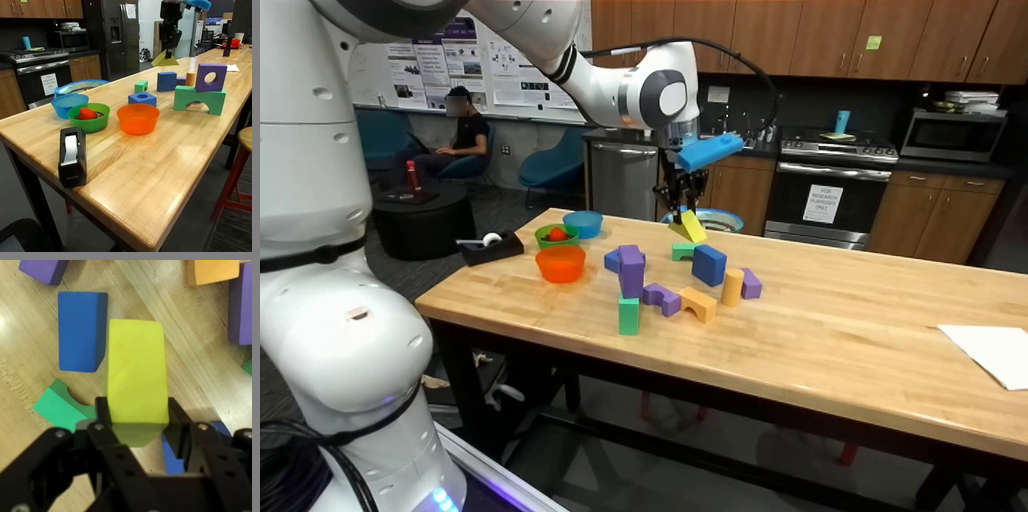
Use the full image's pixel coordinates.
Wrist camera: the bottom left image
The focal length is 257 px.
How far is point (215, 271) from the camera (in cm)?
23.4
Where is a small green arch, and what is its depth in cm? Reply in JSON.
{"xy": [61, 408], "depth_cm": 31.4}
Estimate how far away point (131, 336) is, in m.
0.172
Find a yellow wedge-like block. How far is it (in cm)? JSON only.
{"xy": [138, 368], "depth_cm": 16.3}
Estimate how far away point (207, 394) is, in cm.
31.1
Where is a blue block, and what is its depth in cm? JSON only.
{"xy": [77, 332], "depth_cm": 23.9}
